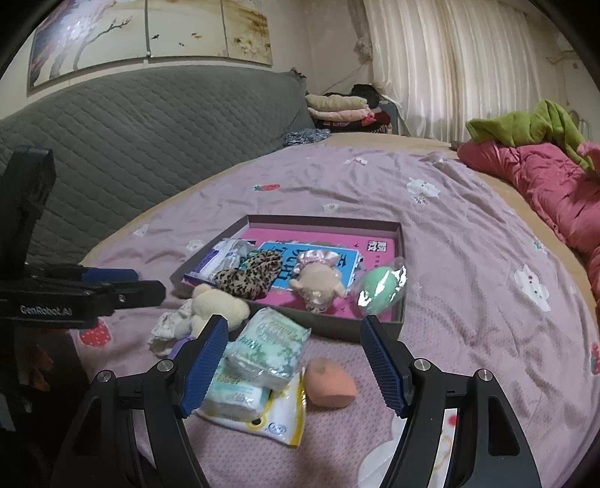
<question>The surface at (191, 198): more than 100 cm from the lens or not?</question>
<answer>no</answer>
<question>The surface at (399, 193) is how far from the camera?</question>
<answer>51.2 cm or so.</answer>
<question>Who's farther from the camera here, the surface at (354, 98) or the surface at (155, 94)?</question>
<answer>The surface at (354, 98), I'd say.</answer>
